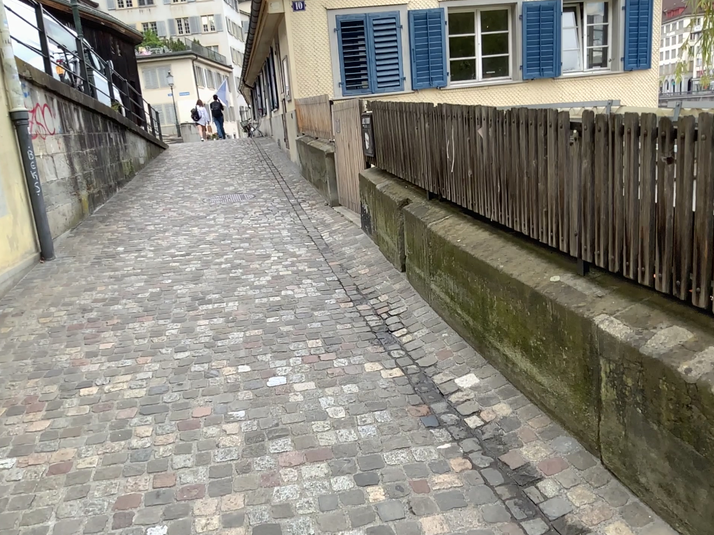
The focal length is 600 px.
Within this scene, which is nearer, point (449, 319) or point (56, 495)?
point (56, 495)

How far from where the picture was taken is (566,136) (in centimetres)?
239

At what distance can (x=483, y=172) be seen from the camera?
3197mm

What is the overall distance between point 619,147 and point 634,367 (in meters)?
0.75

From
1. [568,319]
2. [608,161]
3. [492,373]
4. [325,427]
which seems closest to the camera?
[608,161]

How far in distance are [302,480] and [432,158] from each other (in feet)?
7.60

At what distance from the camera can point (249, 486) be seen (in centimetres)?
229

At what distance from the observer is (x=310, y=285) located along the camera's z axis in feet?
14.9

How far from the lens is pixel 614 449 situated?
6.99ft

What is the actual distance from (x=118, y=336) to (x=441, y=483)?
7.94 ft

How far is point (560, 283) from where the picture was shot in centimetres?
248

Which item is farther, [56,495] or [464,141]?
[464,141]

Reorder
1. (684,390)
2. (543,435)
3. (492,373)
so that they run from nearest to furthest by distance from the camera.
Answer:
(684,390), (543,435), (492,373)

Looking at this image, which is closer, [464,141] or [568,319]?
[568,319]

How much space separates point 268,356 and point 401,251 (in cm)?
153

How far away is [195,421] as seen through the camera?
109 inches

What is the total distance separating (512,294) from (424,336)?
0.91 m

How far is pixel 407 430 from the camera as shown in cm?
263

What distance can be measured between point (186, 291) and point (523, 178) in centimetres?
283

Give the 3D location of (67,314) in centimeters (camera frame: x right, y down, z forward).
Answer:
(-204, 33, 423)

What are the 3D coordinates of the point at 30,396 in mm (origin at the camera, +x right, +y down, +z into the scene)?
(-1654, 653, 3032)

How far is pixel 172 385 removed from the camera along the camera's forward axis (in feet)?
10.3

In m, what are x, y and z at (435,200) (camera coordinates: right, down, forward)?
(0.54, -0.46, 4.14)
